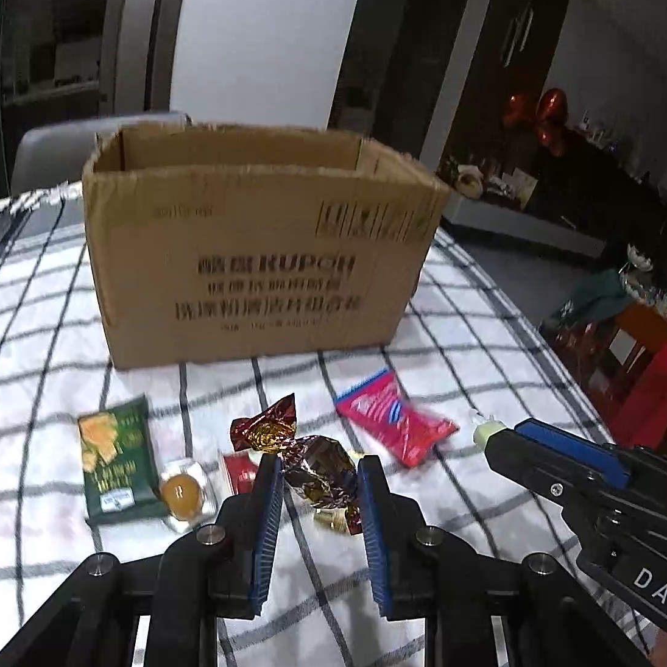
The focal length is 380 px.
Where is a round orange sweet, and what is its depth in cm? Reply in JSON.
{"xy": [183, 493], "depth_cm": 19.5}
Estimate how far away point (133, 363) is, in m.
0.25
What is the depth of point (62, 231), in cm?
38.4
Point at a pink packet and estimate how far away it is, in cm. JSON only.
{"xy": [395, 423], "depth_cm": 24.8}
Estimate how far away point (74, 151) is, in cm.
49.1
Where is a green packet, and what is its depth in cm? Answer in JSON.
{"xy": [117, 460], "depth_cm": 19.8}
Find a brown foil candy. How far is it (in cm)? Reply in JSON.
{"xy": [318, 475], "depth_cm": 11.3}
